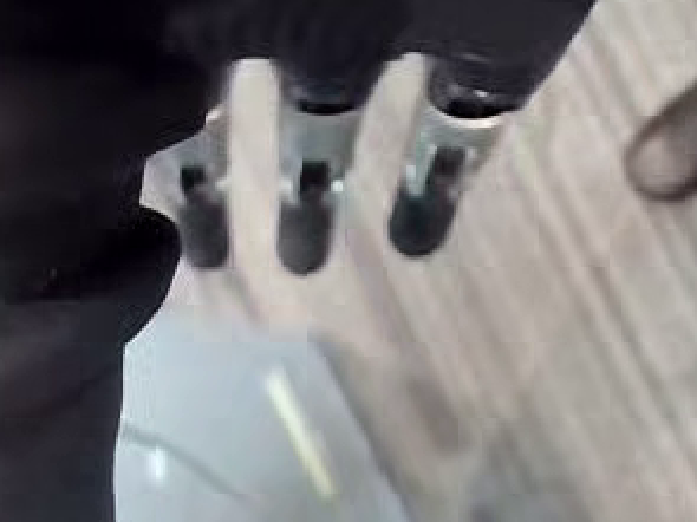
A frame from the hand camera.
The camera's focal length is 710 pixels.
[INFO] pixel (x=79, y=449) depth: 64 millimeters
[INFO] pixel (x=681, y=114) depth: 550 millimeters
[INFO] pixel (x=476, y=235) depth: 604 millimeters
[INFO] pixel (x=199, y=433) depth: 388 millimeters
